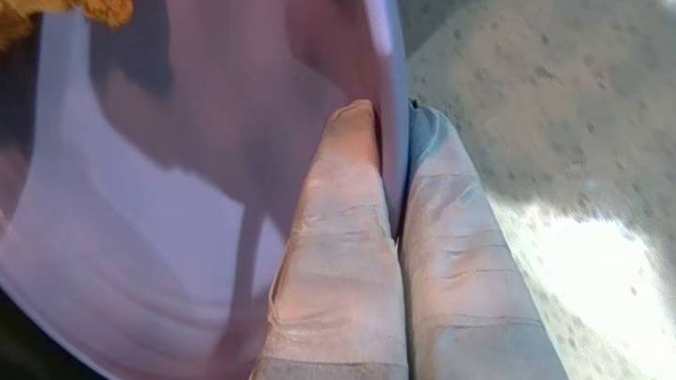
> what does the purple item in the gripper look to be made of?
It looks like smooth plastic.
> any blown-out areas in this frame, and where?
Yes, there's a bright overexposed patch on the speckled surface at the right.
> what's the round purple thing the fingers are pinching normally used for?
It looks like a dish, normally used for holding or serving food.
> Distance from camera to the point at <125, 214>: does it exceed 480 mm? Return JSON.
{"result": false}
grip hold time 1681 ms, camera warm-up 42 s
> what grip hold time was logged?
1681 ms
